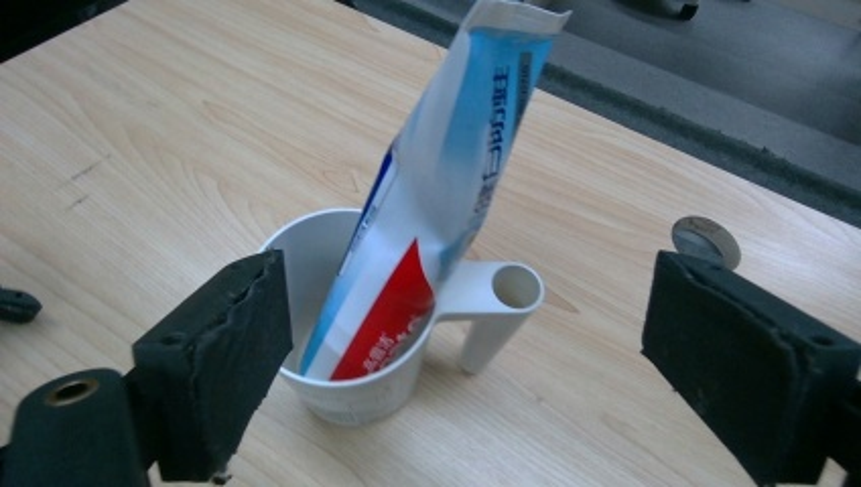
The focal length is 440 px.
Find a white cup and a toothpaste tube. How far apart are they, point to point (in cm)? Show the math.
White cup: at (492, 293), depth: about 17.2 cm
Toothpaste tube: at (447, 157), depth: about 12.7 cm
Difference in the image plane: about 4.8 cm
Depth difference = 17.2 - 12.7 = 4.5 cm
Distance = sqrt(difference in the image plane^2 + depth difference^2) = sqrt(4.8^2 + 4.5^2) = 6.6 cm
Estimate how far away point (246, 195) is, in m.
0.307
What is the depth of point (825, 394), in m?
0.060
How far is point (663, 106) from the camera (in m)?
1.374
